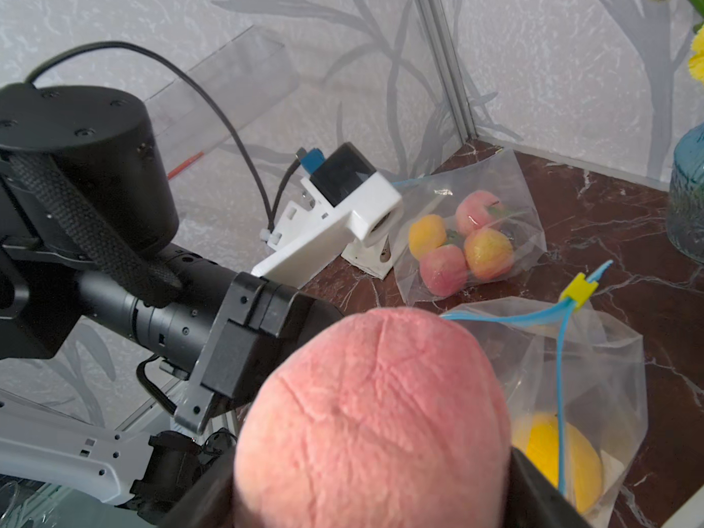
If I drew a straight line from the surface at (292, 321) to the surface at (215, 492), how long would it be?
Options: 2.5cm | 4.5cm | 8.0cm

8.0cm

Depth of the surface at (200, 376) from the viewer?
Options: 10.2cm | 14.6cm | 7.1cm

14.6cm

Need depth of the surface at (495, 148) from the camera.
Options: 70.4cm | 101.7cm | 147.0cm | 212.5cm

70.4cm

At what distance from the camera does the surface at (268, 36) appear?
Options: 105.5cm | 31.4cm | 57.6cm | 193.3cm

57.6cm

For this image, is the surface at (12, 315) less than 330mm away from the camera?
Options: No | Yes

Yes

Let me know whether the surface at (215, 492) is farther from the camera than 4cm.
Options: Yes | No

Yes

